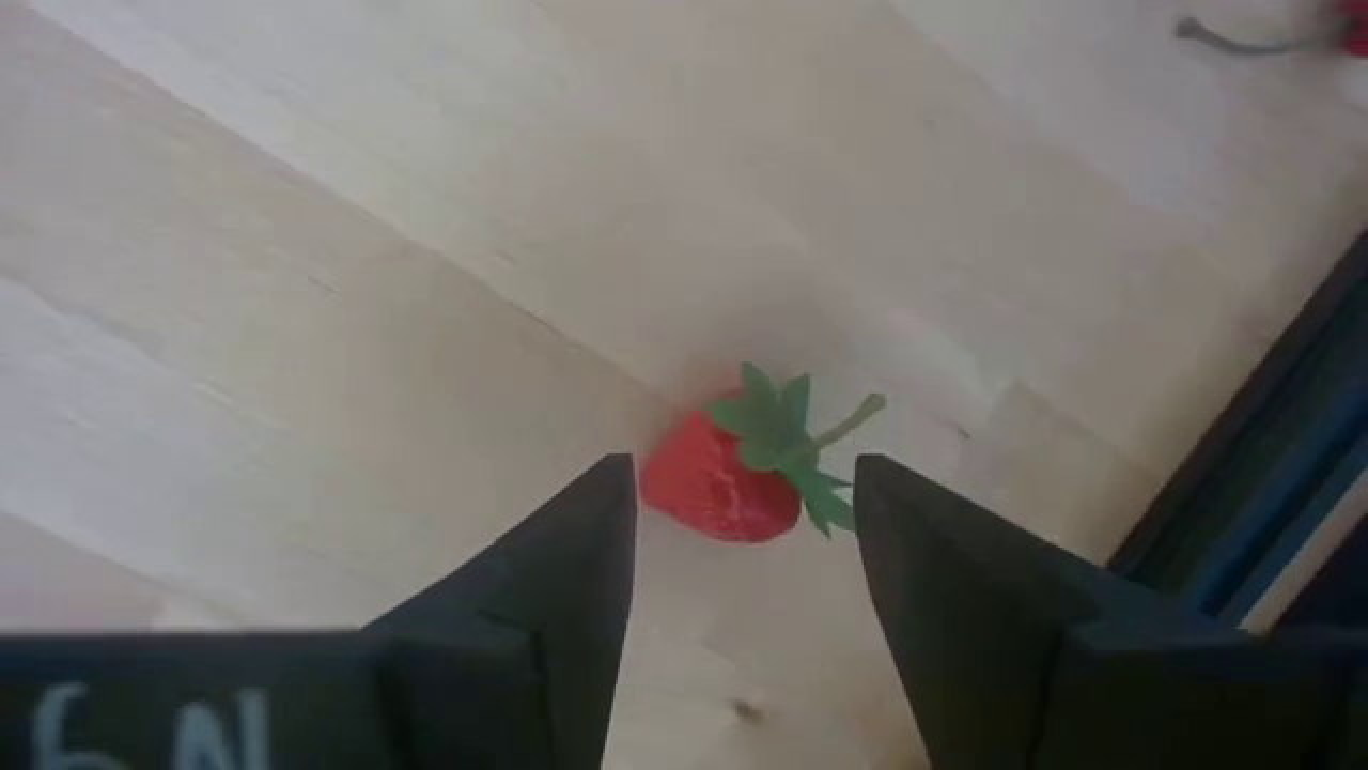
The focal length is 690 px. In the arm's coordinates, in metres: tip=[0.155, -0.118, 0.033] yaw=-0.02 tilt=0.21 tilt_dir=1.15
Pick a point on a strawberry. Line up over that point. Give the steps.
Strawberry: at (734, 478)
Spot straight below the gripper: (727, 452)
Gap right in the image ≈ 0.001 m
Gap up in the image ≈ -0.005 m
Image right, in the arm's axes = (cos(yaw), sin(yaw)) = (cos(-0.02), sin(-0.02)) = (1.000, -0.020)
Image up, in the arm's axes = (-sin(yaw), cos(yaw)) = (0.020, 1.000)
Move = gap right × image right + gap up × image up = 0.001 × (1.000, -0.020) + (-0.005) × (0.020, 1.000) = (0.001, -0.005) m
Target = tip + move = (0.155, -0.118) + (0.001, -0.005) = (0.156, -0.123) m
Distance to move = √(0.001² + (-0.005)²) = 0.005 m
Lined up to begin with (within 0.02 m)? 0.005 < 0.02, so yes
